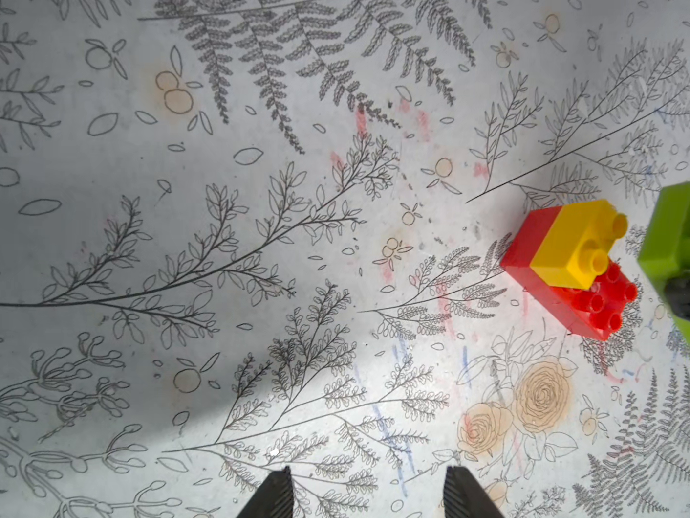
Would tapping the red studded plastic brick seen at (595, 304) from the left move it closer to the middle of the image?
No
To measure how far the small yellow plastic brick seen at (569, 250) is from the gripper, holding the tape's zero end at the gripper, which way would the tape run as seen from the camera, left or right?
Right
